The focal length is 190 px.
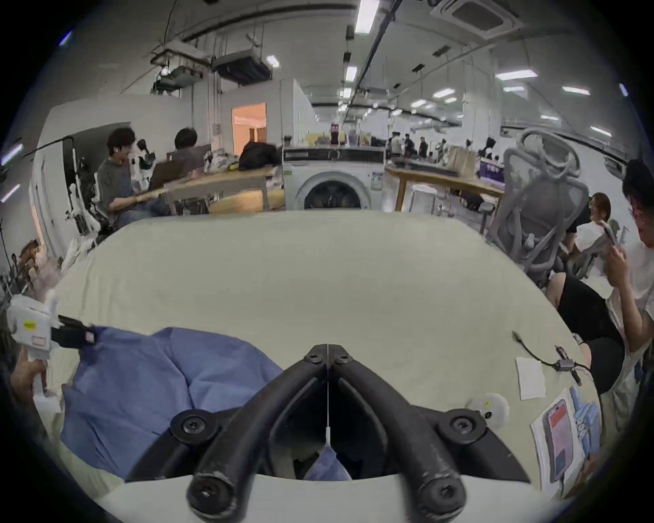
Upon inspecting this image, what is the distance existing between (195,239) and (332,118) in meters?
7.53

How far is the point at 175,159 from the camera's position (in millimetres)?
837

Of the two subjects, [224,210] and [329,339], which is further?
[224,210]

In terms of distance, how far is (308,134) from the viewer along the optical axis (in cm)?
600.9

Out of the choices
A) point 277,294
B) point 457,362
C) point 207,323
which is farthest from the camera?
point 277,294

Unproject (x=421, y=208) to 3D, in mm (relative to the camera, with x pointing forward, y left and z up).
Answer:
(2063, -1113, 625)

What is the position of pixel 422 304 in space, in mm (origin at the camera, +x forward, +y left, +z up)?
(345, -187, -84)

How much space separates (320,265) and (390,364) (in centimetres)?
27.7

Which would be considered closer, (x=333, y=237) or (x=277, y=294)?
(x=277, y=294)

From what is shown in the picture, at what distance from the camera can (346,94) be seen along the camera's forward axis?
5.41 m

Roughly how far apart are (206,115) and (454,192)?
6.86m

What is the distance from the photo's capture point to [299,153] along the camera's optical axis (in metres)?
0.96

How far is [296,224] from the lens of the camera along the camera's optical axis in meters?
0.69

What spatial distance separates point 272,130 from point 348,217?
562.4cm

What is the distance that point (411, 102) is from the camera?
5231mm

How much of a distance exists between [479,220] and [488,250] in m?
2.94

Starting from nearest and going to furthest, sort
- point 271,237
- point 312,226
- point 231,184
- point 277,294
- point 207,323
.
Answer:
point 207,323, point 277,294, point 271,237, point 312,226, point 231,184

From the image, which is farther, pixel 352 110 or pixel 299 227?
pixel 352 110

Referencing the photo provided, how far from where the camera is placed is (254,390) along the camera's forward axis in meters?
0.21

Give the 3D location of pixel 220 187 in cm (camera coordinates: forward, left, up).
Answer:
(86.8, 55.6, 38.9)

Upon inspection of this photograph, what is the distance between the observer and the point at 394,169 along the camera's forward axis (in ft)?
3.22

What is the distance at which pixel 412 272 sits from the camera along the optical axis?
1.436 feet

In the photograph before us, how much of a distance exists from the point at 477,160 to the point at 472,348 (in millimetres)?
1298
